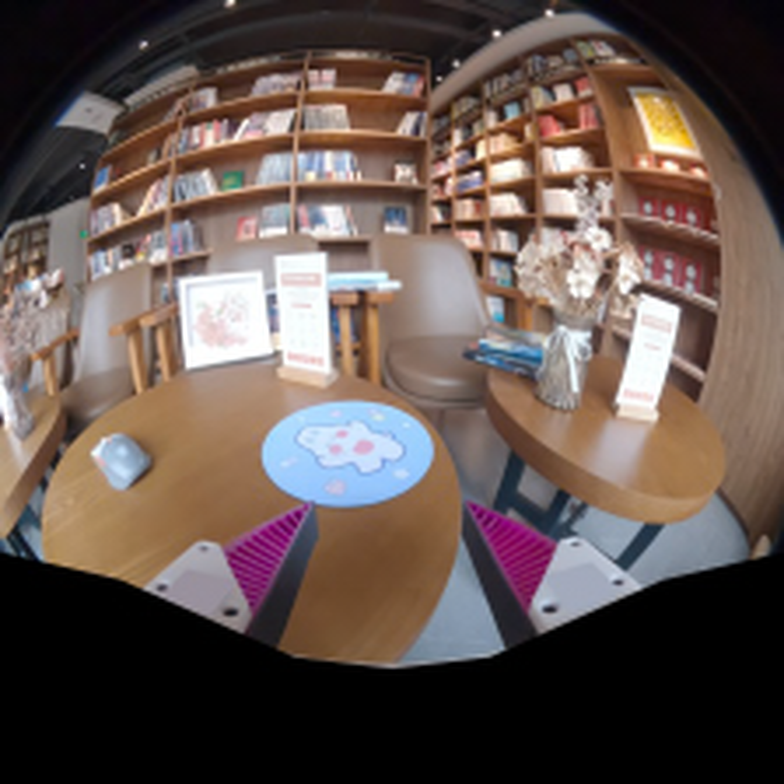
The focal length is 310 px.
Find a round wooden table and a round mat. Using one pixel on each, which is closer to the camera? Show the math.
Round wooden table: at (211, 526), depth: about 22.7 cm
Round mat: at (348, 449), depth: about 34.5 cm
Comparison: 22.7 < 34.5
Closer: round wooden table
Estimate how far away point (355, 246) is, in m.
1.990
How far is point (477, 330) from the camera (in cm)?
120.0
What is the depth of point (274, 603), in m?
0.078
